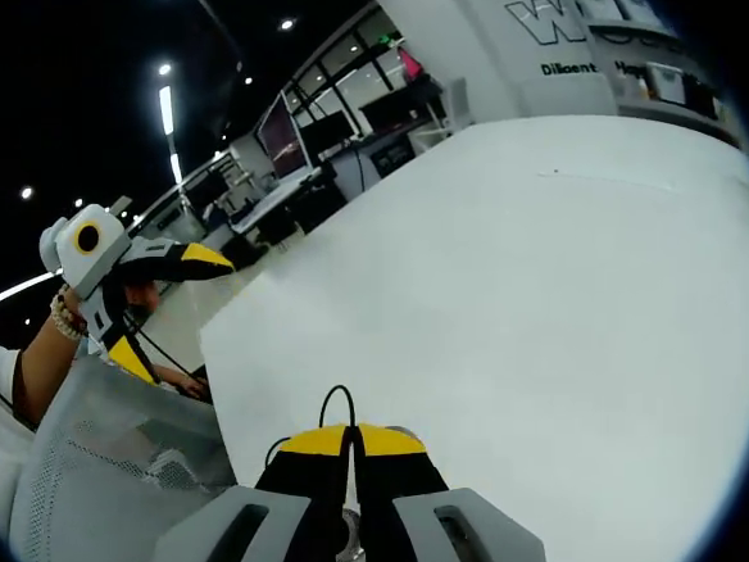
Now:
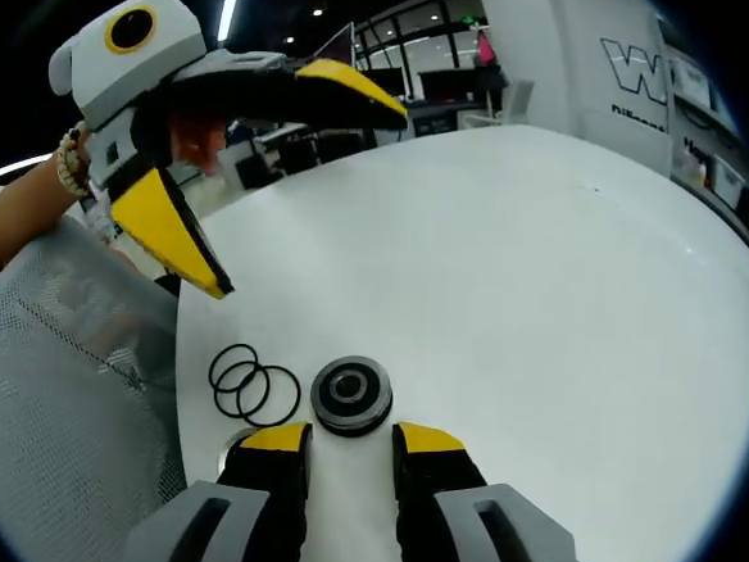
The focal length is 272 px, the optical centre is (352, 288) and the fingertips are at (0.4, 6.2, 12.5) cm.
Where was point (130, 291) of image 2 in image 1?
[164, 410]
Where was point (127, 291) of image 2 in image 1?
[162, 410]
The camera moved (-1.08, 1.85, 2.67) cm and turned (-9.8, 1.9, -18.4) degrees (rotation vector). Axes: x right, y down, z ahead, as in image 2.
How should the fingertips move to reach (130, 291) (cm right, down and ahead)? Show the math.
Same point in image 1: (164, 410)
Lens distortion: too large to triangulate
Estimated depth ≈ 21.9 cm
Right of the camera ≈ -23.8 cm
Down from the camera ≈ 0.3 cm
From the fingertips = (right, down, depth) − fingertips = (-23.8, 0.3, 21.9) − (0.4, 6.2, 12.5) = (-24.2, -5.9, 9.4) cm
Between the fingers? no
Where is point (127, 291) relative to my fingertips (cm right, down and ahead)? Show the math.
Same point in image 1: (162, 410)
Lens distortion: too large to triangulate
Estimated depth ≈ 21.5 cm
Right of the camera ≈ -23.9 cm
Down from the camera ≈ 0.3 cm
From the fingertips = (right, down, depth) − fingertips = (-23.9, 0.3, 21.5) − (0.4, 6.2, 12.5) = (-24.3, -5.9, 9.0) cm
Between the fingers? no
